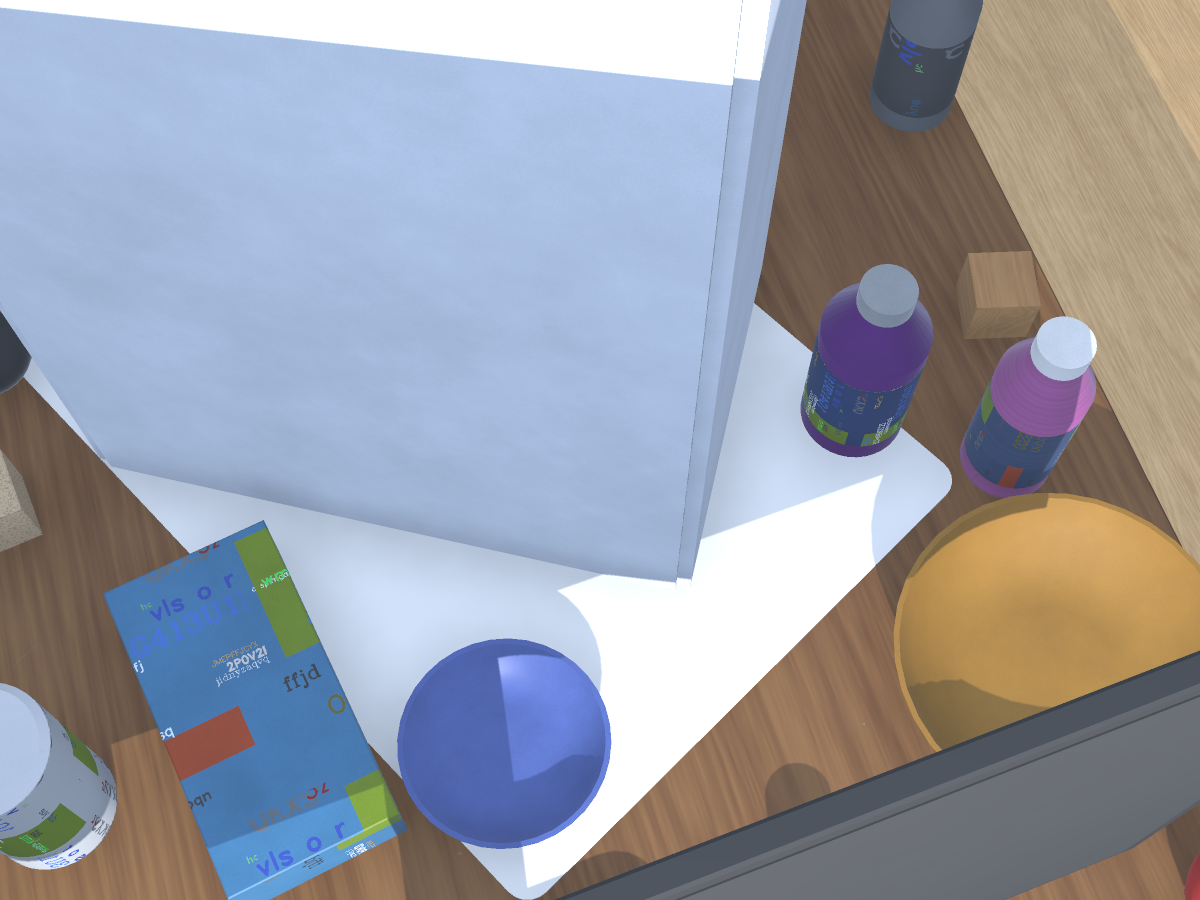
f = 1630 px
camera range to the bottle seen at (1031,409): 84.2 cm
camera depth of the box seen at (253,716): 83.6 cm
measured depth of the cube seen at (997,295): 94.6 cm
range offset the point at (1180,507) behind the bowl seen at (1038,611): 84.5 cm
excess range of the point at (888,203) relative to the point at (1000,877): 41.6 cm
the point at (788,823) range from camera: 35.4 cm
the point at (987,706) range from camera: 87.7 cm
